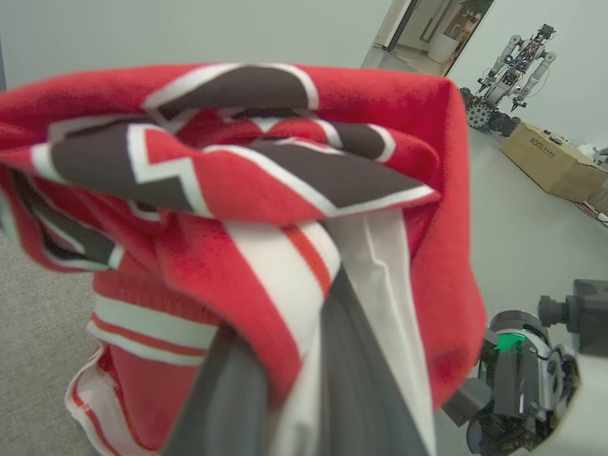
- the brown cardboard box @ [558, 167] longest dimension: 0.63 metres
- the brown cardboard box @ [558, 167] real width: 0.29 metres
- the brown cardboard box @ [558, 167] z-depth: 1.93 metres
